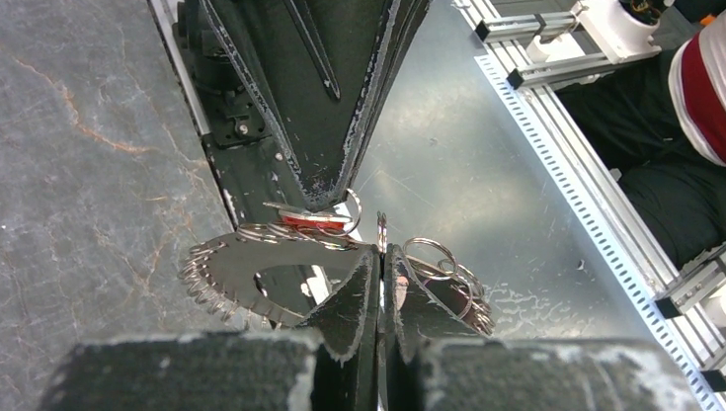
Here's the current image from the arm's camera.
The camera is separated from pixel (581, 221) by 62.4 cm.
The 3D distance between pixel (581, 221) and pixel (105, 152) comes to 63.2 cm.
In camera coordinates, pixel (522, 55) has a depth of 76.4 cm.
distance from pixel (501, 294) to pixel (525, 87) is roughly 38.8 cm
By my estimate, pixel (525, 87) is 72.5 cm from the camera.
The real-world distance between pixel (541, 66) and pixel (524, 1) is approximately 195.5 cm.
The camera depth at pixel (541, 66) is 72.7 cm.
